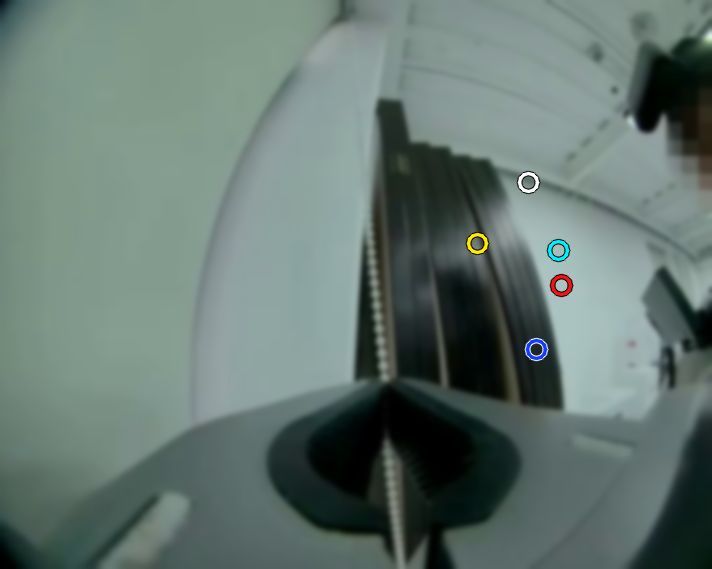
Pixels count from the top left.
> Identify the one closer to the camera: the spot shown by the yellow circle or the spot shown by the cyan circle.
Looks like the spot shown by the yellow circle.
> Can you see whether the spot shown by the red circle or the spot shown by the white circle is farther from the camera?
The spot shown by the white circle is further.
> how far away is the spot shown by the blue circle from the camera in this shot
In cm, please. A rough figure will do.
34 centimeters.
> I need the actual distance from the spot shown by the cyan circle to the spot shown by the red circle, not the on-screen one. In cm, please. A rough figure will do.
They're about 35 centimeters apart.
